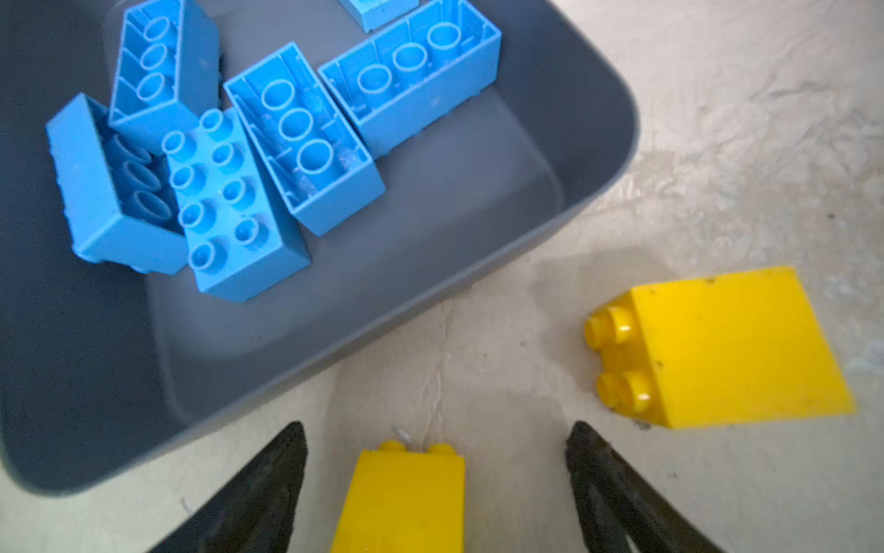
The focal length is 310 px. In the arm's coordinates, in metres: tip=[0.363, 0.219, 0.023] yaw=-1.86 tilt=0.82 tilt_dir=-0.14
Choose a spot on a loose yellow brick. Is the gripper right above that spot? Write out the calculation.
Loose yellow brick: pixel (402, 497)
Where the gripper would land: (433, 451)
Offset right in the image ≈ -0.006 m
Offset up in the image ≈ -0.008 m
Image right, in the arm's axes = (cos(yaw), sin(yaw)) = (cos(-1.86), sin(-1.86)) = (-0.285, -0.958)
Image up, in the arm's axes = (-sin(yaw), cos(yaw)) = (0.958, -0.285)
Move = offset right × image right + offset up × image up = -0.006 × (-0.285, -0.958) + (-0.008) × (0.958, -0.285) = (-0.006, 0.008) m
New position = tip + move = (0.363, 0.219) + (-0.006, 0.008) = (0.357, 0.227) m
Distance to move = √((-0.006)² + 0.008²) = 0.010 m
Lined up (within 0.02 m)? 0.010 < 0.02, so yes
